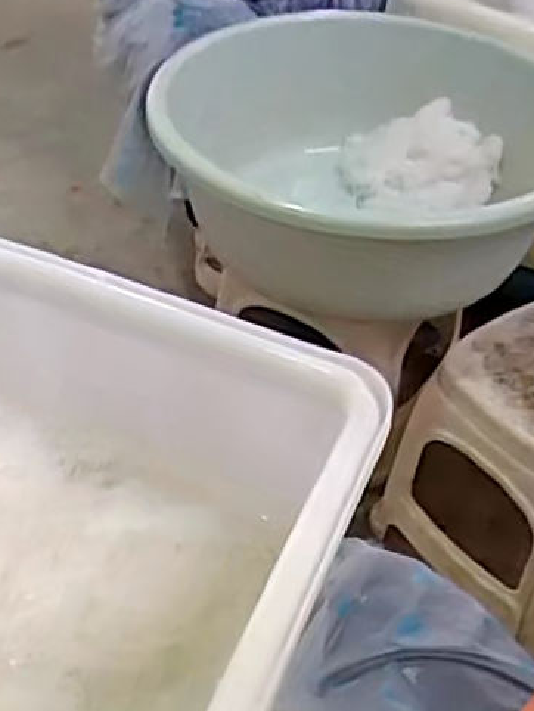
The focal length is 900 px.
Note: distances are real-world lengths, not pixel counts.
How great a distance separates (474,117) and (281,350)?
64.2 cm

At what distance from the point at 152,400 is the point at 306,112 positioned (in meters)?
0.573

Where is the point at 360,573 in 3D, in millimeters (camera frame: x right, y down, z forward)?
(58, 134, 545)

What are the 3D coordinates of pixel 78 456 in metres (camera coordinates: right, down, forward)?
(-0.156, 0.085, 0.756)

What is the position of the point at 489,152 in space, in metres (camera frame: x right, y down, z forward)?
(0.278, -0.252, 1.133)

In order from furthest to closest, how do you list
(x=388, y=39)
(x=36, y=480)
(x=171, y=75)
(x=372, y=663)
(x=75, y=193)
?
1. (x=75, y=193)
2. (x=388, y=39)
3. (x=171, y=75)
4. (x=36, y=480)
5. (x=372, y=663)

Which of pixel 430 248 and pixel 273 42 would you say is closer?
pixel 430 248

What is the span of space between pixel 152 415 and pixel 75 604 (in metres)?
0.154

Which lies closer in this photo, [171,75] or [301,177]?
[171,75]

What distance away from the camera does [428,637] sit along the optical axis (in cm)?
49.9

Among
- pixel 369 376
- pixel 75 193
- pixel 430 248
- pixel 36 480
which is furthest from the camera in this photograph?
pixel 75 193

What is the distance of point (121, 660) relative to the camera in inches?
24.52

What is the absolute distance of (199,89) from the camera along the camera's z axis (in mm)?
1050

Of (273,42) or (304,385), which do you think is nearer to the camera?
(304,385)

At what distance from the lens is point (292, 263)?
36.94 inches

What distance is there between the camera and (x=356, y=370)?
1.978 ft

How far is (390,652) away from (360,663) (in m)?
0.017

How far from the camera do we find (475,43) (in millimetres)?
1128

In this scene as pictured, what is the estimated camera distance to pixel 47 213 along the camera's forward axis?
65.96 inches

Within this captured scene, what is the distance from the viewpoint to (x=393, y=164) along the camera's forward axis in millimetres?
1136

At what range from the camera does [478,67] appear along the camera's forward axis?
112.5 centimetres

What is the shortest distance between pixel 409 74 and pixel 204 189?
1.366 feet

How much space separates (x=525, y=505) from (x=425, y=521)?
0.493ft
